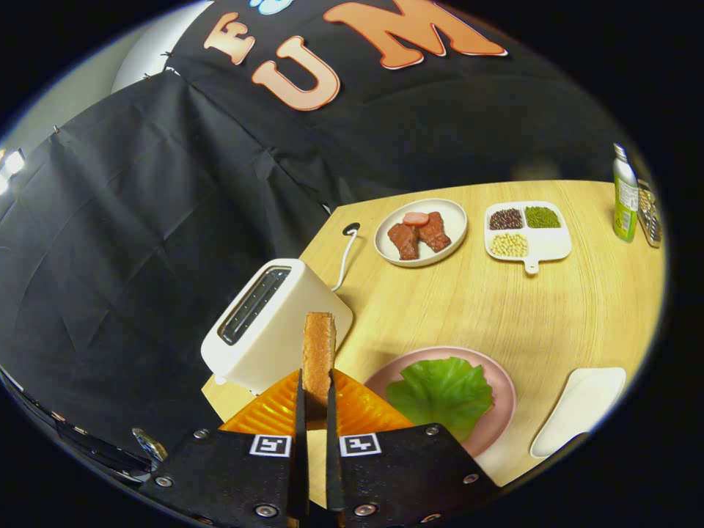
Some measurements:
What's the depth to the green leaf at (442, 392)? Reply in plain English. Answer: The green leaf at (442, 392) is at a depth of 23.5 centimetres.
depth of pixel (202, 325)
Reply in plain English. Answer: The distance between the lens and pixel (202, 325) is 84.2 centimetres.
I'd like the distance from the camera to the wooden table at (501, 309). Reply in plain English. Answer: The wooden table at (501, 309) has a depth from the camera of 29.6 centimetres.
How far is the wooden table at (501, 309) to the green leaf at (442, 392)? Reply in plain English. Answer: The distance of the wooden table at (501, 309) from the green leaf at (442, 392) is about 15.8 centimetres.
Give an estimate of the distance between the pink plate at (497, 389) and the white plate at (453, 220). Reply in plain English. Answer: The straight-line distance between the pink plate at (497, 389) and the white plate at (453, 220) is 38.3 centimetres.
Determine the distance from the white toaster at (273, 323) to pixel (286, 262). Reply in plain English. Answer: The distance of the white toaster at (273, 323) from pixel (286, 262) is about 11.6 centimetres.
